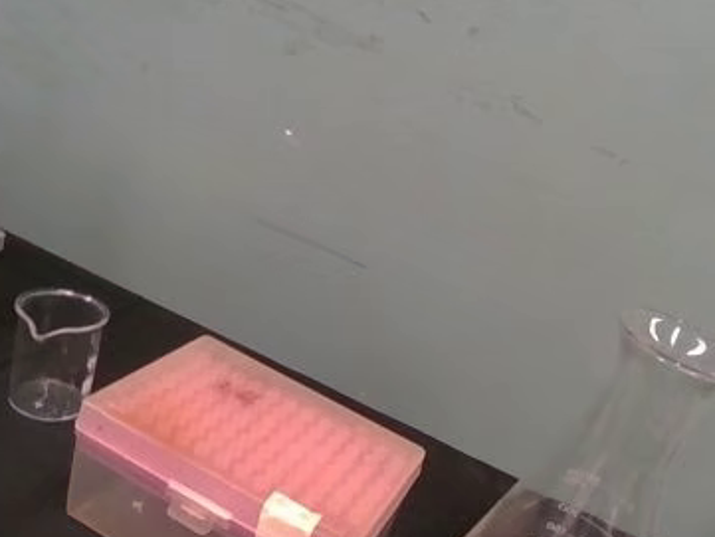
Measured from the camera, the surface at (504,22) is 0.617 meters away.
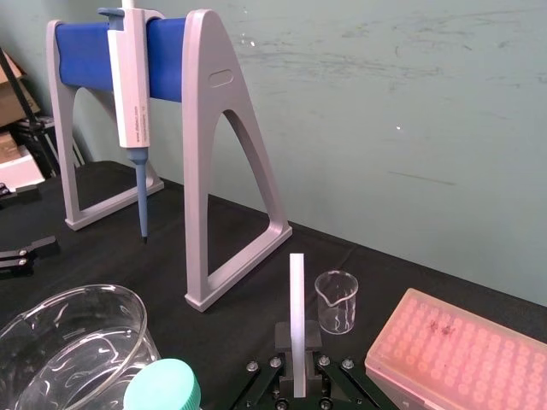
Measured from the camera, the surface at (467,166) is 0.553 meters away.
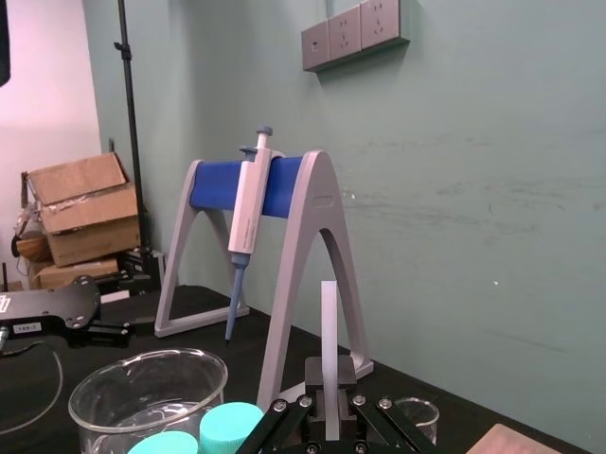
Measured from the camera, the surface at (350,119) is 0.808 meters away.
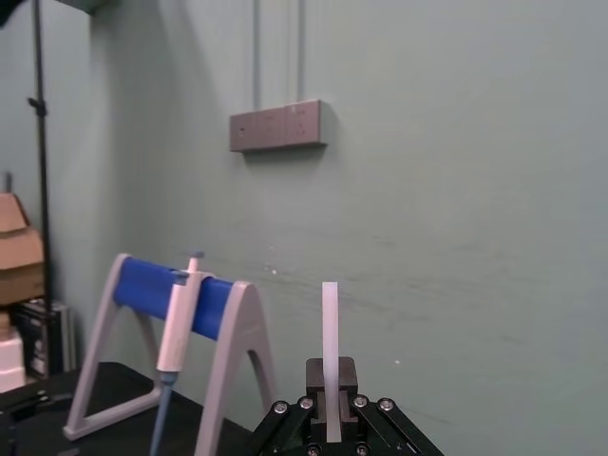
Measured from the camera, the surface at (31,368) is 1.497 meters away.
